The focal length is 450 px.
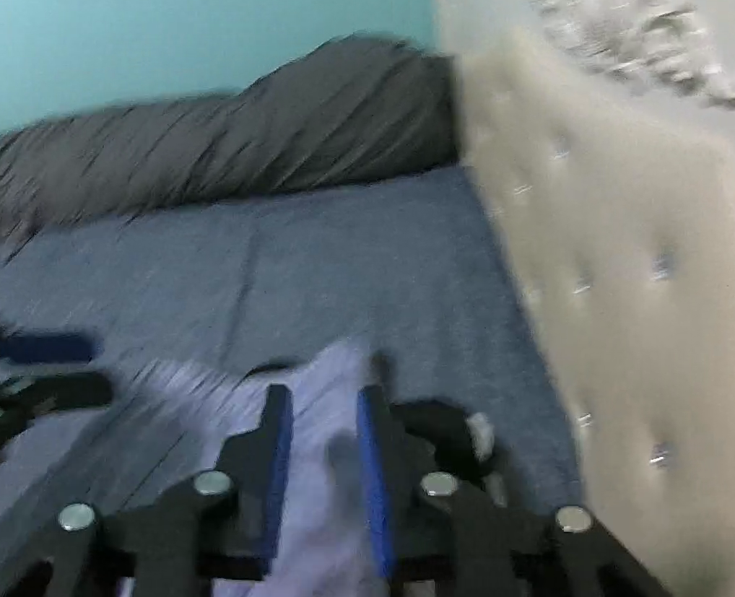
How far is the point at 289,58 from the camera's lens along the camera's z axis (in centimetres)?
90.7

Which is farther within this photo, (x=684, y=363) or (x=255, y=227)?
(x=255, y=227)

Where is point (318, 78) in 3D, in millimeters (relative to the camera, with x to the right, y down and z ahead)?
(-81, -393, 723)

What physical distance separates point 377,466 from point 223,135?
780 mm

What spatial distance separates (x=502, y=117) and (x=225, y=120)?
1.636ft

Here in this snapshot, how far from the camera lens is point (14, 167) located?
2.498ft

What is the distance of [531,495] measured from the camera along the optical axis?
360mm

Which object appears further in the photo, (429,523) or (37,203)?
(37,203)

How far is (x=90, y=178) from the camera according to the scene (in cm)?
77.4

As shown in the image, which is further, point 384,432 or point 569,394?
point 569,394

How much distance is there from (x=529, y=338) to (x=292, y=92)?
0.575m

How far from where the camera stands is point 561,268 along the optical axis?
42.0cm

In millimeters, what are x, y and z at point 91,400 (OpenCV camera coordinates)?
(-105, 40, 143)

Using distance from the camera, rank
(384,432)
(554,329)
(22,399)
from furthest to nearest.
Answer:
1. (554,329)
2. (22,399)
3. (384,432)

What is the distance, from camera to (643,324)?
0.918 feet

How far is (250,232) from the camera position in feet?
2.414

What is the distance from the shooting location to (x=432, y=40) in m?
0.902

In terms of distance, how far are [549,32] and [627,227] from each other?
234mm

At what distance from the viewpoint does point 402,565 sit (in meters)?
0.066

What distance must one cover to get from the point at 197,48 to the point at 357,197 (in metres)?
0.555

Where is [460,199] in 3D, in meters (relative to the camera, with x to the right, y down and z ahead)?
(0.157, -0.164, 0.724)

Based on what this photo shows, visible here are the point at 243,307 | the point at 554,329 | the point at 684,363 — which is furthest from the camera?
the point at 243,307

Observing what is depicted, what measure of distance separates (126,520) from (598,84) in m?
0.409
